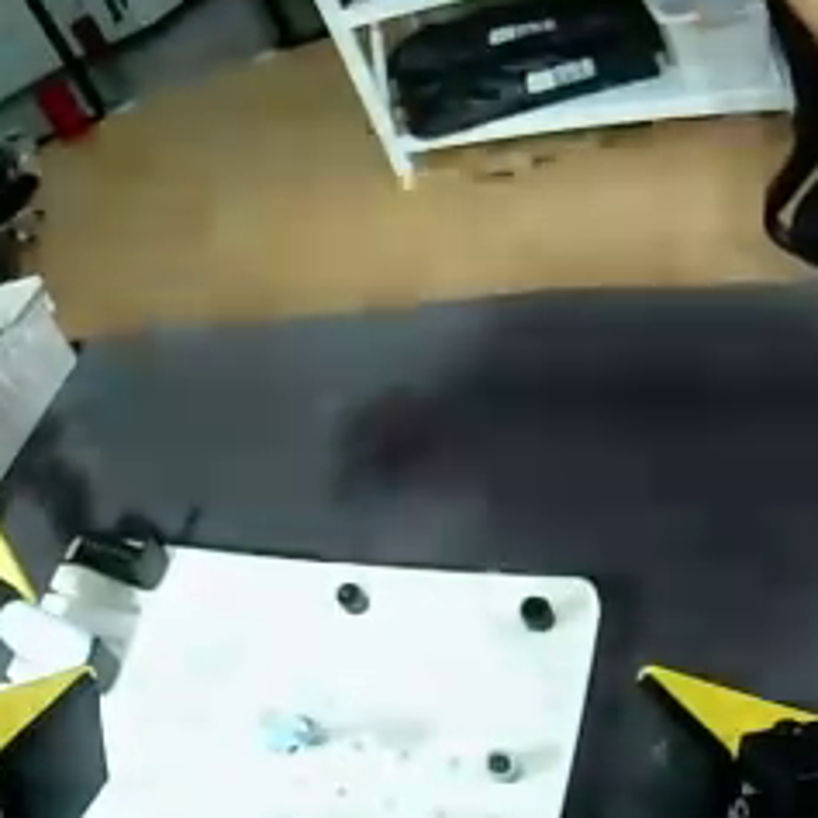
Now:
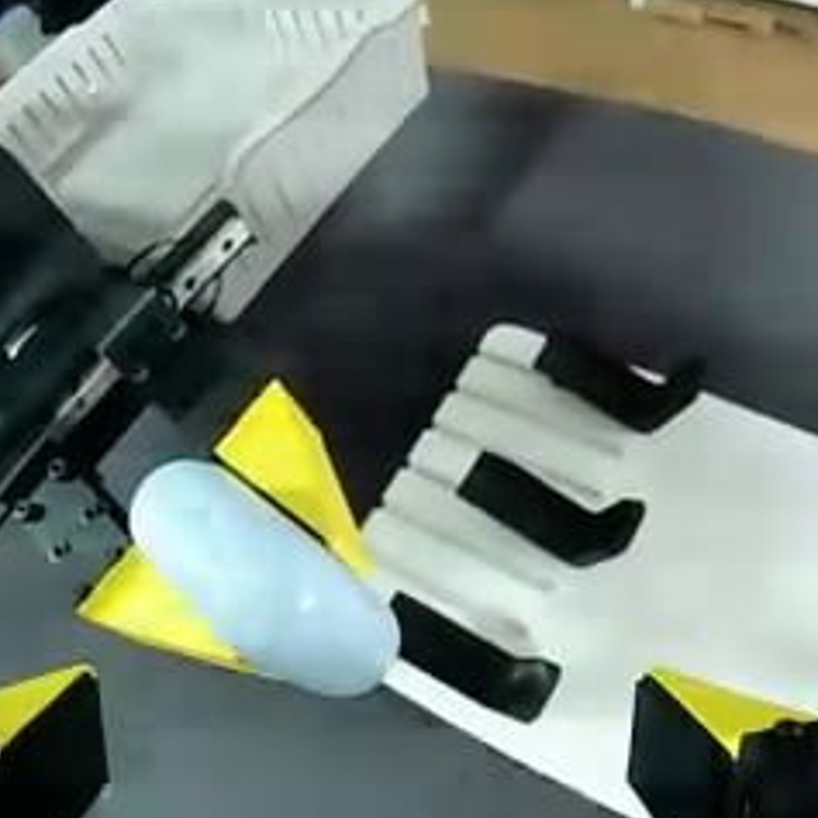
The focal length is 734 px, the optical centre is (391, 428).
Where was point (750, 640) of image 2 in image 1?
[220, 729]
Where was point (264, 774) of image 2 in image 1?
out of view
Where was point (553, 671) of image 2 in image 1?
hidden
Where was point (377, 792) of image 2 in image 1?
out of view
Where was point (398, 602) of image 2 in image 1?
out of view
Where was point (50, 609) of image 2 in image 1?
out of view
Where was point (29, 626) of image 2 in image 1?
out of view
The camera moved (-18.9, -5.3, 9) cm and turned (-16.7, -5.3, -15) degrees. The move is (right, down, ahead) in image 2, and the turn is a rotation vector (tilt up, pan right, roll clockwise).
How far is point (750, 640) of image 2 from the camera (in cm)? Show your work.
Match in image 1: (220, 729)
Lens distortion: too large to triangulate
Estimated depth ≈ 22.5 cm
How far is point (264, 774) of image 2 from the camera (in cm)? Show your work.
Match in image 1: out of view, so can't triangulate
Estimated depth ≈ 25.7 cm
